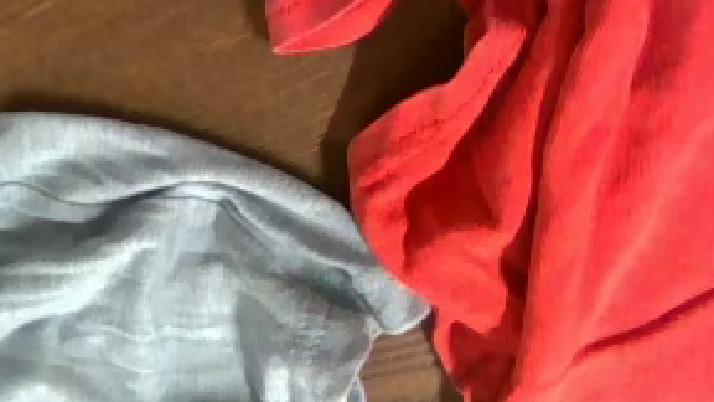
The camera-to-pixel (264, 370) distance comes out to 0.268m.
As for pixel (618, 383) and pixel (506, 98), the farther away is pixel (618, 383).
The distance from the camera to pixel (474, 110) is 0.224m.
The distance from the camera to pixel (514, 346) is 0.252m.
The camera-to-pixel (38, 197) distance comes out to 0.242m.
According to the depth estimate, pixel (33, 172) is 0.239m from the camera.
